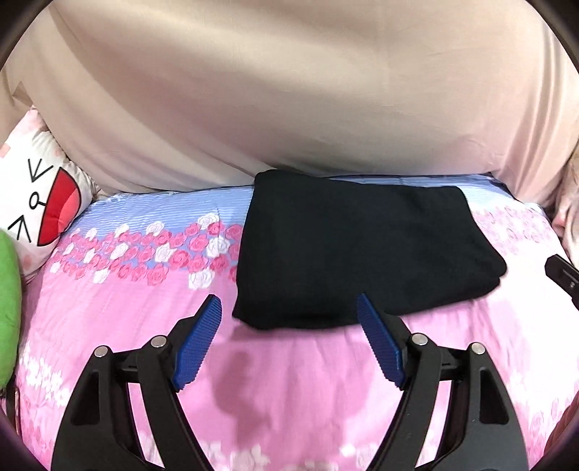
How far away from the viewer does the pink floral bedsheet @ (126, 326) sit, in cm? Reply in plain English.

The distance from the camera to the pink floral bedsheet @ (126, 326) comes out to 20.9 centimeters.

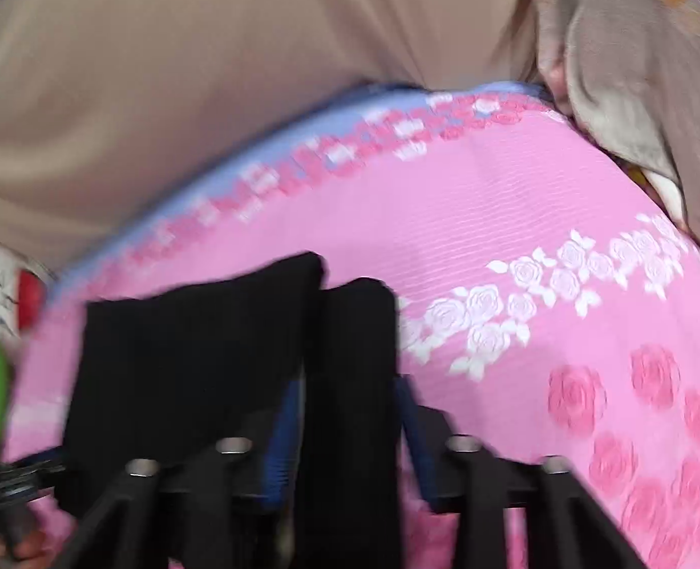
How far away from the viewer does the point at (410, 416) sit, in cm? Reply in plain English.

The distance from the camera to the point at (410, 416) comes out to 9.9 centimeters.

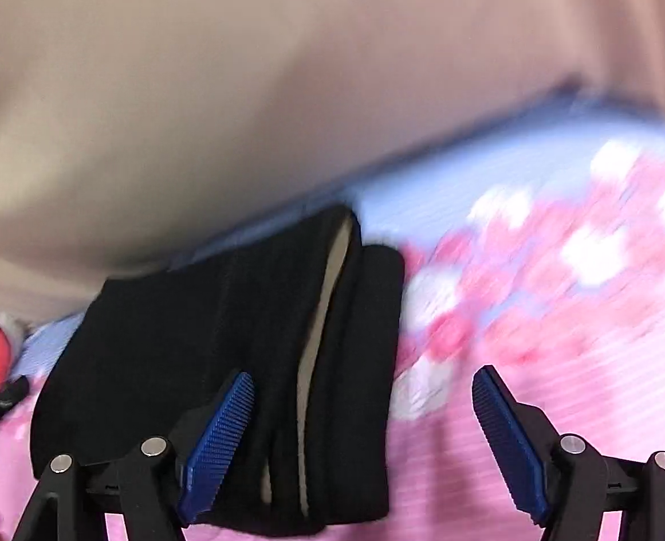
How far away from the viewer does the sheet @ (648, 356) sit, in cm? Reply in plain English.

The distance from the camera to the sheet @ (648, 356) comes out to 10.7 centimeters.

